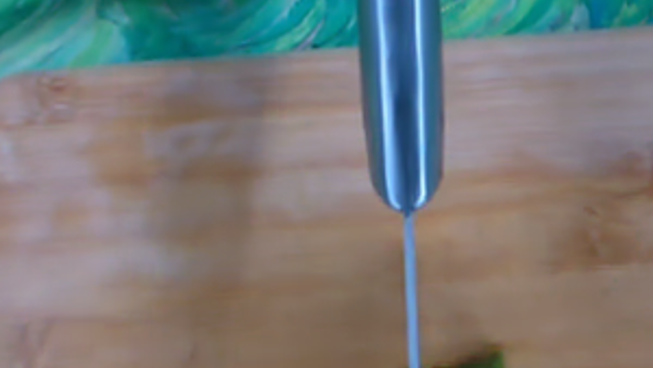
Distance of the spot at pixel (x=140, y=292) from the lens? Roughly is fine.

0.33 m.

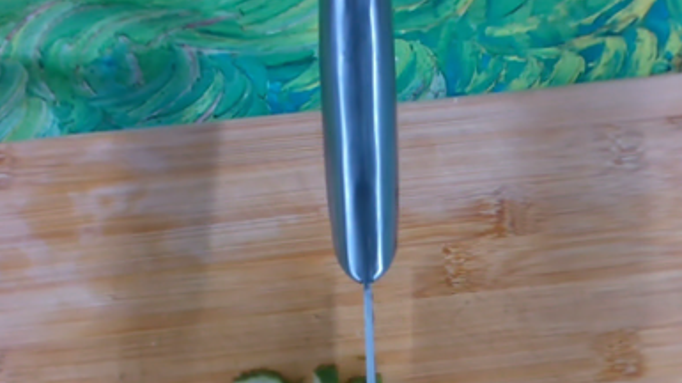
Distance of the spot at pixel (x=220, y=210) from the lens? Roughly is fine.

0.33 m.

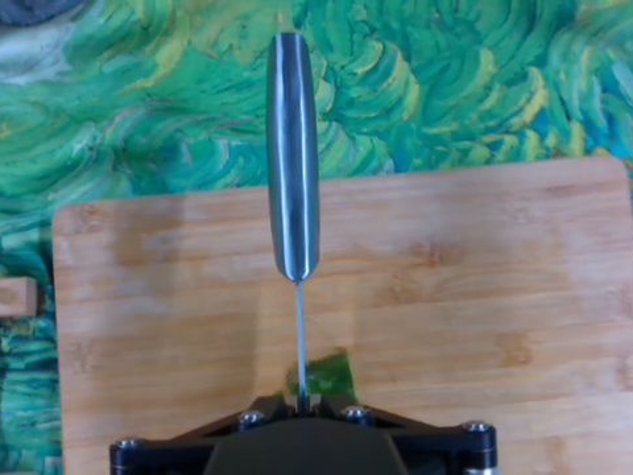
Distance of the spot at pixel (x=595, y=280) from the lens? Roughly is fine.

0.36 m.

